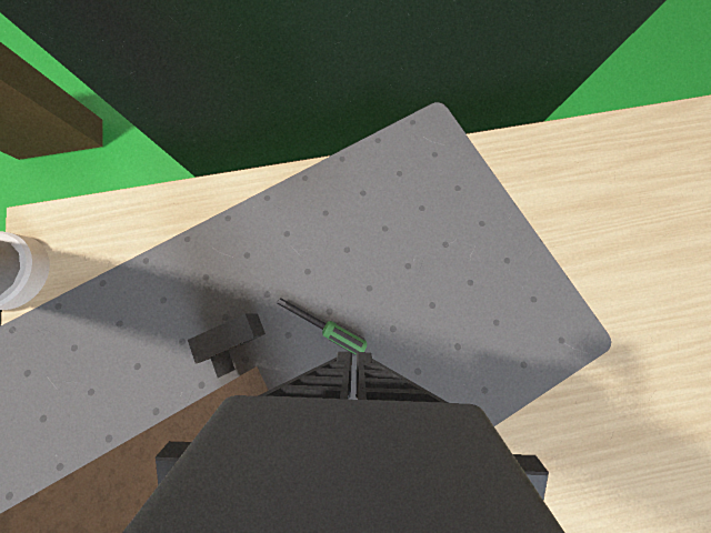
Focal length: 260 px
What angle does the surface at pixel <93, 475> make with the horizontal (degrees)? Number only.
90
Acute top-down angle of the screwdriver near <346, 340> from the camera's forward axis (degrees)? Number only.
64
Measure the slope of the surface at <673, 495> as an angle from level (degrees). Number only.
0
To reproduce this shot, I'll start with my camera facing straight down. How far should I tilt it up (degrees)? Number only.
10
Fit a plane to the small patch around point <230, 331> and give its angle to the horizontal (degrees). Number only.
0
